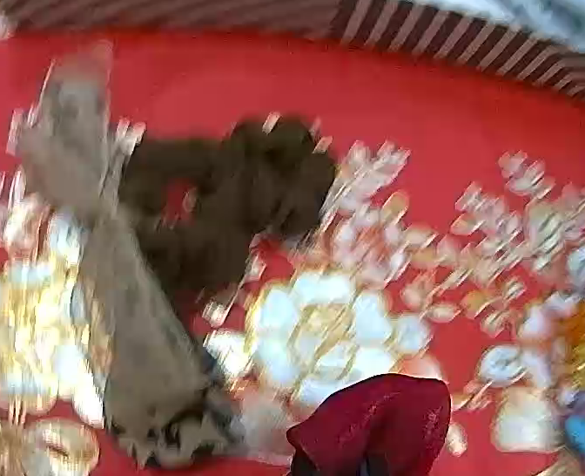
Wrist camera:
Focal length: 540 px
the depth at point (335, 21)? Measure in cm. approximately 21.8 cm
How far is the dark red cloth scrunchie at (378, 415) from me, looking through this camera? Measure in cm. approximately 11.3 cm
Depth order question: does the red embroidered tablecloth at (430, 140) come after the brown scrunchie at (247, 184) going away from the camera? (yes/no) yes
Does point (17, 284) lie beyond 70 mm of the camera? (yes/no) yes
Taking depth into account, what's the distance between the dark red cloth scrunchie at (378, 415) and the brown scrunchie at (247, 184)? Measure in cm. approximately 9.1 cm
